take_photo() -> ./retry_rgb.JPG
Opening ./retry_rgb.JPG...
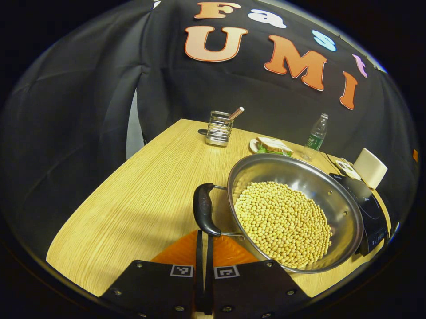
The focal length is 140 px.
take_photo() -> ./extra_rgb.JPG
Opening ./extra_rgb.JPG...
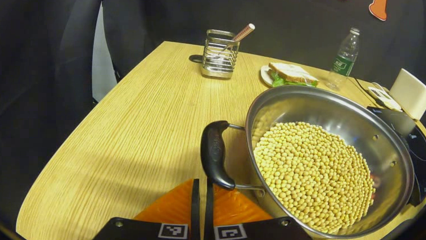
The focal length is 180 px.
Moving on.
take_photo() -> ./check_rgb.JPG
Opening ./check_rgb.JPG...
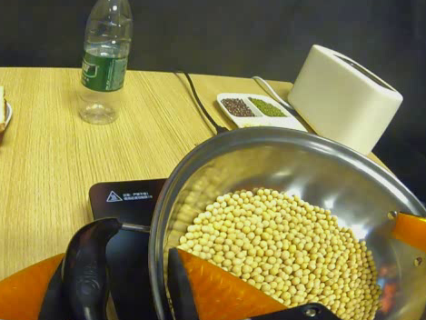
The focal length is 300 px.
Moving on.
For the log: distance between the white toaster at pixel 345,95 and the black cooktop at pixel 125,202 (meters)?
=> That's roughly 0.486 meters.
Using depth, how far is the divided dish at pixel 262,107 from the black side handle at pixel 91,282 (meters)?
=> Just about 0.515 meters.
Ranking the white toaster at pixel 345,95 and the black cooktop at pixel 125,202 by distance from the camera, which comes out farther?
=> The white toaster is farther.
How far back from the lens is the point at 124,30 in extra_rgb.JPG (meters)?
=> Estimated at 0.596 meters.
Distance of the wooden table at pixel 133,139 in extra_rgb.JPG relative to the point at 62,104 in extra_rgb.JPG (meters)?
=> The distance is about 0.514 meters.
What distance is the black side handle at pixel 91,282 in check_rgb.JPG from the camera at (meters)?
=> Roughly 0.107 meters.
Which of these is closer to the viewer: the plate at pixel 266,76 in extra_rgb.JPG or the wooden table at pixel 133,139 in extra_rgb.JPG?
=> Closer: the wooden table
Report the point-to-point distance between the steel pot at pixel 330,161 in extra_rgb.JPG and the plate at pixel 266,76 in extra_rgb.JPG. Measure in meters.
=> approx 0.300 meters
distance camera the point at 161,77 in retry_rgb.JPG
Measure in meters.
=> It's 0.673 meters away.
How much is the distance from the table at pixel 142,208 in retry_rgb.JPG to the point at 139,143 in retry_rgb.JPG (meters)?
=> I get 0.763 meters.
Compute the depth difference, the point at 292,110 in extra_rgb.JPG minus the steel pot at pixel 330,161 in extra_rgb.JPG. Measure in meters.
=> Something like 0.063 meters.
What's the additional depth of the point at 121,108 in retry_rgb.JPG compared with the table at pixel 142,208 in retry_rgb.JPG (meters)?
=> Just about 0.349 meters.
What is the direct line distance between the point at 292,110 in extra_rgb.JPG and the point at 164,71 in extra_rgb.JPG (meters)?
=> Just about 0.285 meters.
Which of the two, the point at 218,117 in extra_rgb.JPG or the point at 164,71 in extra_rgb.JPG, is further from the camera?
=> I think the point at 164,71 in extra_rgb.JPG.
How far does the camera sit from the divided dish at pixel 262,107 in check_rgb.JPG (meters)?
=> Around 0.568 meters.
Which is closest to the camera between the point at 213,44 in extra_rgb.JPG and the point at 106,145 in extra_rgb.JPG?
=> The point at 106,145 in extra_rgb.JPG.
